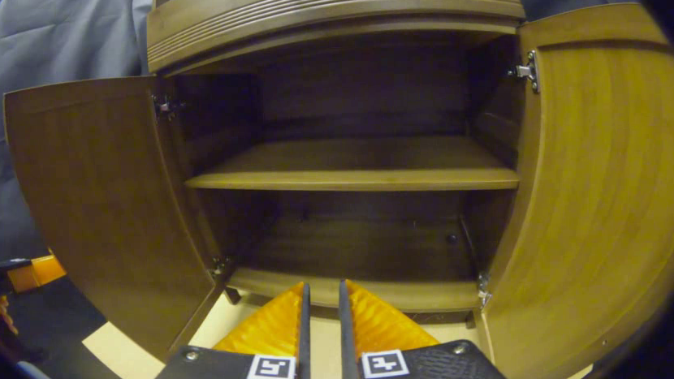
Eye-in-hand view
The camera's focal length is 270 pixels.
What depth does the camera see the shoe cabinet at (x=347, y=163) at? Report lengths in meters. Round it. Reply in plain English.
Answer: Around 0.44 meters.
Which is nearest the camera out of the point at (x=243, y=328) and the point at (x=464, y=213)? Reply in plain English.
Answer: The point at (x=243, y=328).
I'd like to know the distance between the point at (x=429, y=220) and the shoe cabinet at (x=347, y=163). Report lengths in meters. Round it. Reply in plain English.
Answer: About 0.42 meters, straight-line.
